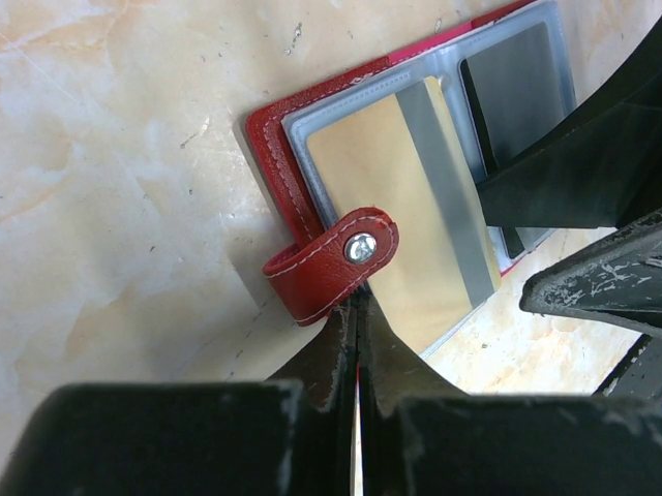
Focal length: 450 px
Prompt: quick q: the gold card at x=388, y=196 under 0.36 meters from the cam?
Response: yes

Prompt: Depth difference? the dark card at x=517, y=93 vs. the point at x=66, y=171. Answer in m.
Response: 0.072

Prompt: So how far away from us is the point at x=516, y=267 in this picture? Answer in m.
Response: 0.204

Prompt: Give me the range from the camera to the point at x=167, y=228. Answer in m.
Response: 0.122

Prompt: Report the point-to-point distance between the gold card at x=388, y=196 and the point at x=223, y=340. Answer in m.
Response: 0.068

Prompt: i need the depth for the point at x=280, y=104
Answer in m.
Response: 0.132

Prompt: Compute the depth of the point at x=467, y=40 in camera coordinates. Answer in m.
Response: 0.164

